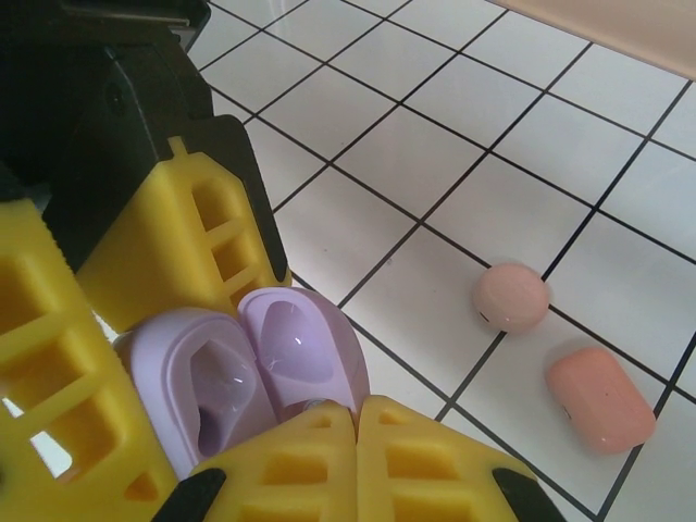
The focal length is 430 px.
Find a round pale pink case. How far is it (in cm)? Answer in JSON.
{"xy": [511, 297], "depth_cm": 28.8}
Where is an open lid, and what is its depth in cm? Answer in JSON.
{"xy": [299, 343], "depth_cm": 8.6}
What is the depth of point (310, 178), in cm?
37.5
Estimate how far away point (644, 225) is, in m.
0.333
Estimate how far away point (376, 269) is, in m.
0.326
